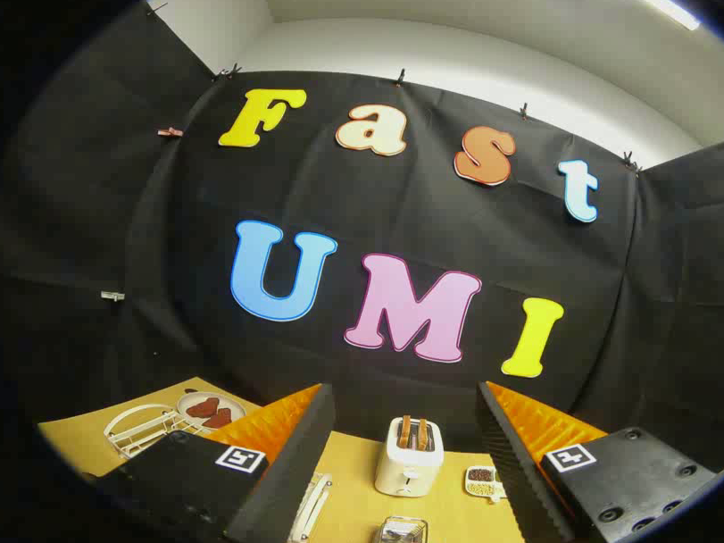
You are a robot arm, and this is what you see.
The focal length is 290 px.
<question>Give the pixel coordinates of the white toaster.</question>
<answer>x=409, y=456</answer>
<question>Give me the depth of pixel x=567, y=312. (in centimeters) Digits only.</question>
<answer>79.4</answer>
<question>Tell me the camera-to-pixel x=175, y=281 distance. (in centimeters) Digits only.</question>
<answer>89.2</answer>
